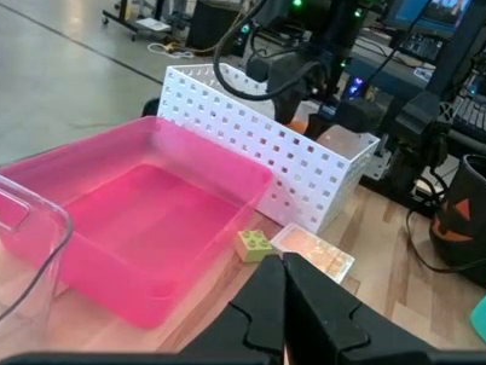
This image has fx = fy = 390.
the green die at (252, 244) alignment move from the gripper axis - 0.5 cm left, then 13.7 cm down
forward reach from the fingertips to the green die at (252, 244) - 29.2 cm
